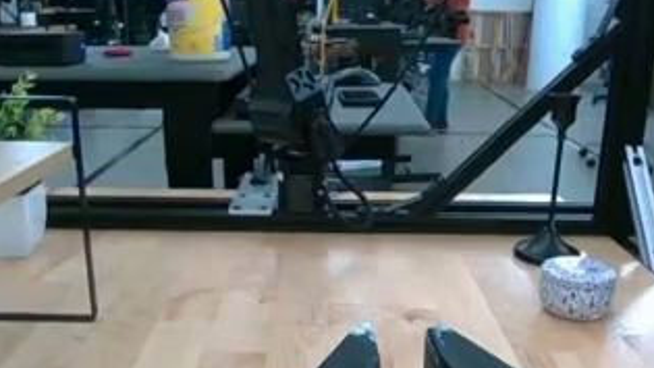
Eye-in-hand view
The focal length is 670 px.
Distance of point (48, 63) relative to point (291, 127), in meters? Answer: Approximately 0.601 m.
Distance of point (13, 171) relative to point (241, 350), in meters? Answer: Approximately 0.203 m.
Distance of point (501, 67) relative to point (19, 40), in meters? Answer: Approximately 4.214 m.
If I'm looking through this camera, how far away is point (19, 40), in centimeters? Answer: Approximately 113.8 cm.
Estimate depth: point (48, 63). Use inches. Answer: Approximately 45.0 in.
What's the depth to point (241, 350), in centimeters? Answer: Approximately 50.1 cm.
